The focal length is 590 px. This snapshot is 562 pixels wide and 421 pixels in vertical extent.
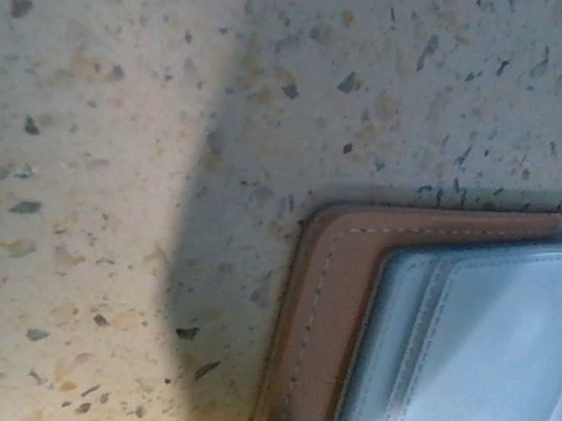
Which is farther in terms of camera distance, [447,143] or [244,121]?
[447,143]

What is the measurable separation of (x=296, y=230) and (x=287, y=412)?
0.096 feet

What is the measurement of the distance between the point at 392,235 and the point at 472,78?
26 millimetres

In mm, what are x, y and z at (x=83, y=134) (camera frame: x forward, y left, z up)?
(58, 19, 7)

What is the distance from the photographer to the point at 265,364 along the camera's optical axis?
8.5 cm

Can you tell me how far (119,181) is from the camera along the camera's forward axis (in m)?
0.062

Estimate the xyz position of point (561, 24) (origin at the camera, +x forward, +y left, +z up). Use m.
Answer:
(0.095, -0.045, 0.030)

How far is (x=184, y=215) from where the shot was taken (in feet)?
0.222

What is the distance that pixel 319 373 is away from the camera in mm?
87

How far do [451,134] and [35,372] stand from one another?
0.216 ft

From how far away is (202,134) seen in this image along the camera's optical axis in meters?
0.065

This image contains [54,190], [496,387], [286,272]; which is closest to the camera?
[54,190]

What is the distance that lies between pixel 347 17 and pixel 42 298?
4.7cm

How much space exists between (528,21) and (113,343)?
0.075 metres

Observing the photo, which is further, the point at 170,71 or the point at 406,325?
the point at 406,325

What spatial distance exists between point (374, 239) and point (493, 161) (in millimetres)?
30

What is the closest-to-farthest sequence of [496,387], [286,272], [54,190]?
[54,190] < [286,272] < [496,387]

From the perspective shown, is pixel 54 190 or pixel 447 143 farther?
pixel 447 143

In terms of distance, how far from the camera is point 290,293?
0.082 meters

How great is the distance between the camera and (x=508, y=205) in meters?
0.106

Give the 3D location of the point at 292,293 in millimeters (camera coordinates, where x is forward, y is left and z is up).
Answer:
(81, -2, -12)

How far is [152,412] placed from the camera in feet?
0.249

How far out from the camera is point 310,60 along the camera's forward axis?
7.0 cm
